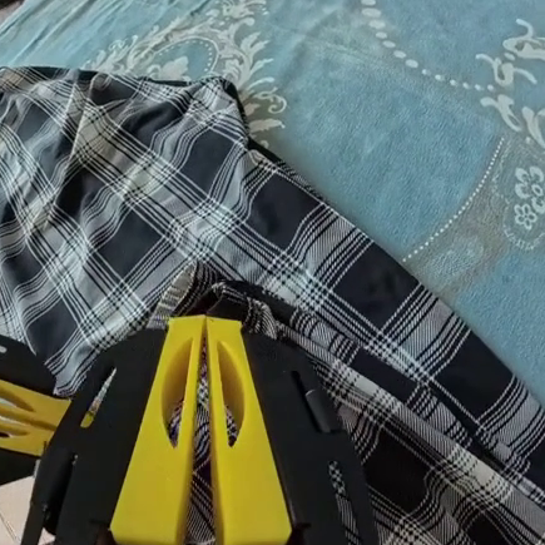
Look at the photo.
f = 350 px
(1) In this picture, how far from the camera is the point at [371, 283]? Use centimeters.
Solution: 24.3
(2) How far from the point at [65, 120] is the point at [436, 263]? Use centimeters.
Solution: 41.3
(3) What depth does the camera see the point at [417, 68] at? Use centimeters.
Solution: 32.7
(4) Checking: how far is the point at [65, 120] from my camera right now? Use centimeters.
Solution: 35.4
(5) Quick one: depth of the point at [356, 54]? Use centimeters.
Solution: 34.6
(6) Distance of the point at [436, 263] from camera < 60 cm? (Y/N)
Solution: Y.
